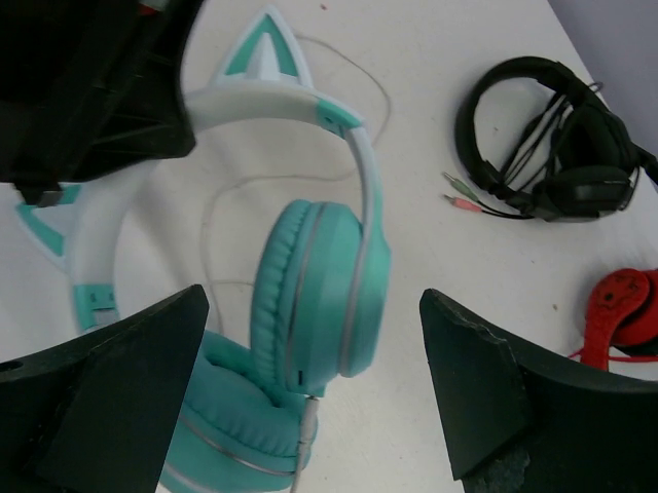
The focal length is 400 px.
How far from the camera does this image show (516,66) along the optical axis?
1.384 feet

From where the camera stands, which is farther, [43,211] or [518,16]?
[518,16]

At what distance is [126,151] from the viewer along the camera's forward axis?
18.7cm

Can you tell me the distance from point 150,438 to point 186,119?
5.83 inches

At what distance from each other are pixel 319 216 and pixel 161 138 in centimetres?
9.0

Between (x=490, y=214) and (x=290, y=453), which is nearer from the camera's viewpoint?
(x=290, y=453)

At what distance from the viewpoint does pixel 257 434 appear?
169 mm

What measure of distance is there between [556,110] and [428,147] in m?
0.16

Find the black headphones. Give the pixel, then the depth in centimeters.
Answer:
(555, 144), 43.7 centimeters

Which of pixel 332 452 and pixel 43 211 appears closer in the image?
pixel 43 211

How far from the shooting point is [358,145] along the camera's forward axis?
189 millimetres

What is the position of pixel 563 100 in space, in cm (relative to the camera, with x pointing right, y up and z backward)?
(25.8, 16.8, -43.8)

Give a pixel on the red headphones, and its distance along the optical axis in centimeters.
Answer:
(627, 313), 38.6 centimeters

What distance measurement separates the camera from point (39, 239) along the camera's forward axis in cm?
20.0

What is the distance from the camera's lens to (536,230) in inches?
17.61

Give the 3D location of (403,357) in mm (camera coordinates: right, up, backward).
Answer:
(72, -102, -390)

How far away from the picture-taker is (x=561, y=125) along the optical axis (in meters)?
0.44

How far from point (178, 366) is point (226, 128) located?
0.30 metres

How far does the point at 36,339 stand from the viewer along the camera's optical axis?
0.32 meters
